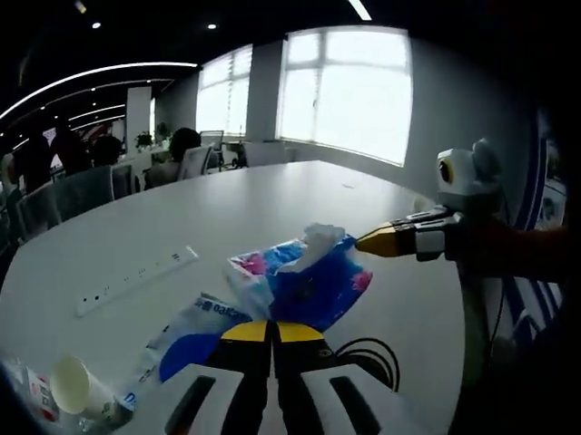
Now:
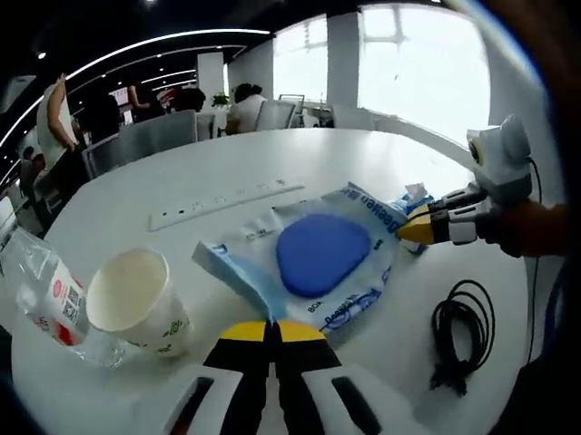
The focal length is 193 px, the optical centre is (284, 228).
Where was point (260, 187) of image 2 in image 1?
[158, 268]
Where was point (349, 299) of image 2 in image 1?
hidden
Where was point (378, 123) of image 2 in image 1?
[295, 153]
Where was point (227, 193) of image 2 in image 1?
[133, 277]
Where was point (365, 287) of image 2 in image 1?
hidden
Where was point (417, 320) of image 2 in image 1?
hidden
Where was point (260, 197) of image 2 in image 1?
[158, 281]
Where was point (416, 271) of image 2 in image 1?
hidden
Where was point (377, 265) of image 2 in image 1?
hidden
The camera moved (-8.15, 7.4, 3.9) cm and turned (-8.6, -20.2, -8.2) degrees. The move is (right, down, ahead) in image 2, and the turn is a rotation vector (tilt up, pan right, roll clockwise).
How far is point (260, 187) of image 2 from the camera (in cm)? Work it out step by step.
Match in image 1: (158, 268)
Lens distortion: too large to triangulate
Estimated depth ≈ 34.2 cm
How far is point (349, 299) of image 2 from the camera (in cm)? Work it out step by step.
Match in image 1: hidden, so can't triangulate
Estimated depth ≈ 14.8 cm
